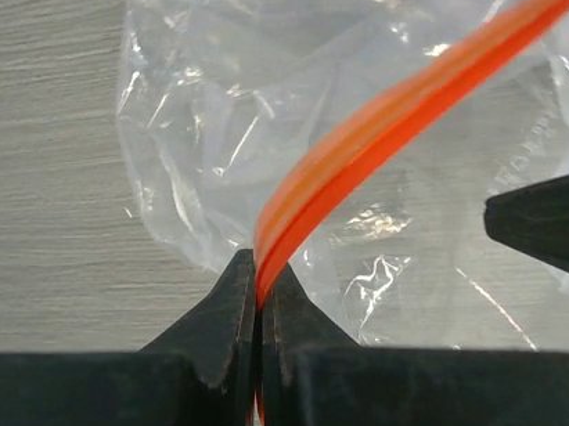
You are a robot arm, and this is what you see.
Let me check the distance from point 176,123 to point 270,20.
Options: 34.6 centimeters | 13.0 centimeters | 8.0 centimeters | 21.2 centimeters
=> 8.0 centimeters
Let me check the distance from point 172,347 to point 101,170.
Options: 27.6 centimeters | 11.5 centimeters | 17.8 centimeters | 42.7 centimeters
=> 27.6 centimeters
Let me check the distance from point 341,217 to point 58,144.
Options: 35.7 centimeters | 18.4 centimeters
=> 18.4 centimeters
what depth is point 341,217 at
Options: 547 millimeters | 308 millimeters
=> 308 millimeters
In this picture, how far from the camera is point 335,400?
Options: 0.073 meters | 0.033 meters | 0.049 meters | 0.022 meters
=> 0.033 meters
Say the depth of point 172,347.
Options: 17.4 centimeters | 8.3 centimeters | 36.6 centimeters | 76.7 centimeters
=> 8.3 centimeters
